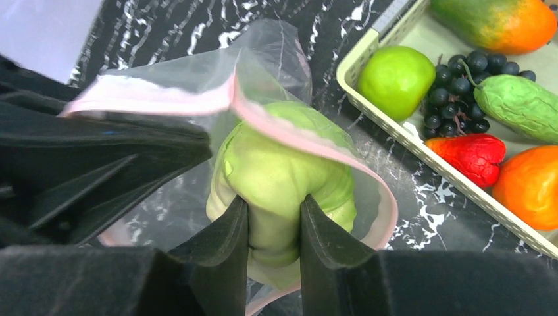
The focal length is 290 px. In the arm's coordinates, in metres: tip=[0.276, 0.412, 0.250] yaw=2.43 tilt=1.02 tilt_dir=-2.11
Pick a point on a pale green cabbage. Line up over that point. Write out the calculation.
Pale green cabbage: at (283, 170)
Where the gripper would land: (275, 197)
Error right in the image: about 0.011 m
Error up in the image: about 0.011 m
Image right, in the arm's axes = (cos(yaw), sin(yaw)) = (cos(2.43), sin(2.43)) = (-0.757, 0.653)
Image up, in the arm's axes = (-sin(yaw), cos(yaw)) = (-0.653, -0.757)
Move = error right * image right + error up * image up = 0.011 * (-0.757, 0.653) + 0.011 * (-0.653, -0.757) = (-0.016, -0.001) m
Goal = tip + move = (0.276, 0.412) + (-0.016, -0.001) = (0.260, 0.411) m
Distance to move = sqrt((-0.016)^2 + (-0.001)^2) = 0.016 m
Lined up to begin with (within 0.02 m)? 0.016 < 0.02, so yes
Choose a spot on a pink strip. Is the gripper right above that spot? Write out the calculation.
Pink strip: at (316, 141)
Where the gripper would land: (275, 197)
Error right in the image: about 0.025 m
Error up in the image: about 0.025 m
Image right, in the arm's axes = (cos(yaw), sin(yaw)) = (cos(2.43), sin(2.43)) = (-0.757, 0.653)
Image up, in the arm's axes = (-sin(yaw), cos(yaw)) = (-0.653, -0.757)
Move = error right * image right + error up * image up = 0.025 * (-0.757, 0.653) + 0.025 * (-0.653, -0.757) = (-0.035, -0.003) m
Goal = tip + move = (0.276, 0.412) + (-0.035, -0.003) = (0.241, 0.409) m
Distance to move = sqrt((-0.035)^2 + (-0.003)^2) = 0.035 m
Lined up (within 0.02 m)? 0.035 >= 0.02, so no
